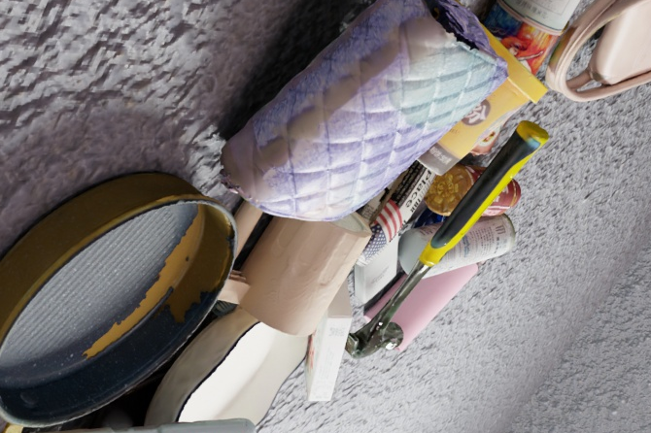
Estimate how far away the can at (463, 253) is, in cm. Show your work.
Opposite edges: (397, 256), (516, 235)
Physical size ≈ 14.3 cm
Apparent size = sqrt((516 - 397)^2 + (256 - 235)^2) = 121 px
Focal length ≈ 890 px
Distance = focal length * physical size / apparent size = 890 * 14.3 / 121 = 105.2 cm
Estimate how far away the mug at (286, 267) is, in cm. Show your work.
Opposite edges: (355, 213), (283, 332)
Physical size ≈ 11.7 cm
Apparent size = sqrt((355 - 283)^2 + (332 - 213)^2) = 139 px
Distance = focal length * physical size / apparent size = 890 * 11.7 / 139 = 74.9 cm
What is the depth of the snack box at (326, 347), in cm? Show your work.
Opposite edges: (348, 277), (318, 402)
Physical size ≈ 13.1 cm
Apparent size = sqrt((348 - 318)^2 + (402 - 277)^2) = 129 px
Distance = focal length * physical size / apparent size = 890 * 13.1 / 129 = 90.4 cm
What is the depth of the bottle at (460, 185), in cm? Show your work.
Opposite edges: (424, 196), (520, 196)
Physical size ≈ 10.9 cm
Apparent size = 520 - 424 = 96 px
Distance = focal length * physical size / apparent size = 890 * 10.9 / 96 = 101.1 cm
